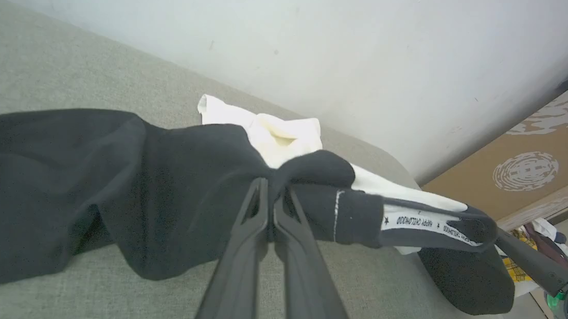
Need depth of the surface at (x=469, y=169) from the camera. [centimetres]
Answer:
93.3 centimetres from the camera.
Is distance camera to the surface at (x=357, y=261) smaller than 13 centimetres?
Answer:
No.
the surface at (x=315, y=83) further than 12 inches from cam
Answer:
Yes.
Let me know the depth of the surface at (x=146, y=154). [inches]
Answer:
Somewhere near 8.2 inches.
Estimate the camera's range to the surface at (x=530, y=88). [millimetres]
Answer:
About 754 millimetres from the camera.
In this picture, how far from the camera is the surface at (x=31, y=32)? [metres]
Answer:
Its depth is about 0.247 metres.
